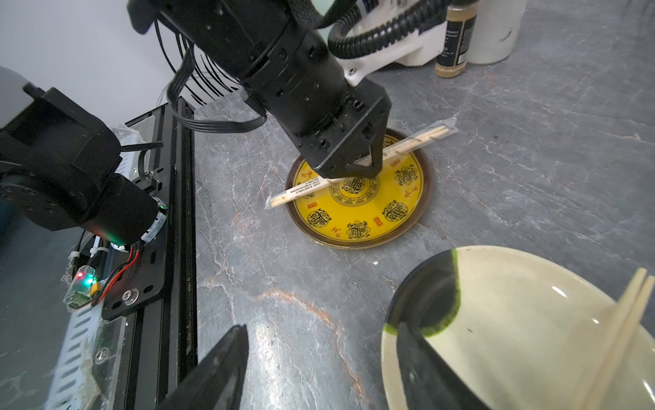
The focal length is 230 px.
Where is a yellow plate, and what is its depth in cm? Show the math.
Pixel: (365, 211)
Opposite edges: (308, 234), (430, 183)
Span in the image = √((430 − 308)² + (234 − 183)²) = 132 px
Real span ≈ 12.6 cm
Depth = focal length × real span / span in the image = 230 × 12.6 / 132 = 22.0 cm
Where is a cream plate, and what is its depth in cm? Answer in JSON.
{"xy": [512, 323], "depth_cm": 15.5}
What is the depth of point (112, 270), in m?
0.258
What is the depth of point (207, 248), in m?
0.259
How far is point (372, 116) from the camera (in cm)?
14.8
